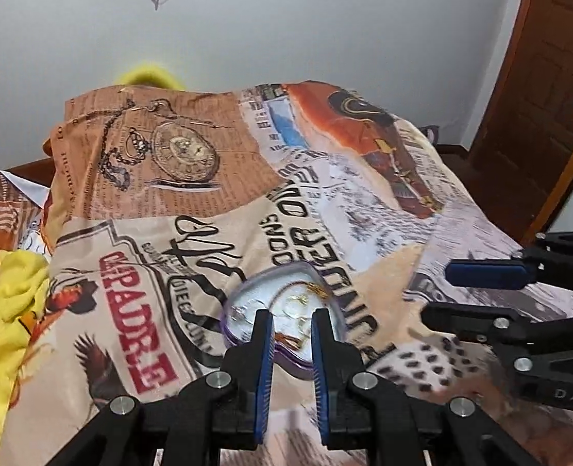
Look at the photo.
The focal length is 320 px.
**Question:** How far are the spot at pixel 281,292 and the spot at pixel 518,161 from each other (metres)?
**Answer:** Approximately 2.032 metres.

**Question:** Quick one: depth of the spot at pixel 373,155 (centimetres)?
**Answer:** Approximately 61.8 centimetres.

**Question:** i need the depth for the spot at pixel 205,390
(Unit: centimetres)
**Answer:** Approximately 7.4 centimetres.

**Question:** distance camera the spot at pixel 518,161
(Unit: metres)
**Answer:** Approximately 1.578 metres.

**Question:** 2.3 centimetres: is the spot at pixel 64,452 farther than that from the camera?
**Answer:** Yes.

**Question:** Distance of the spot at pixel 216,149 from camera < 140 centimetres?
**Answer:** Yes.

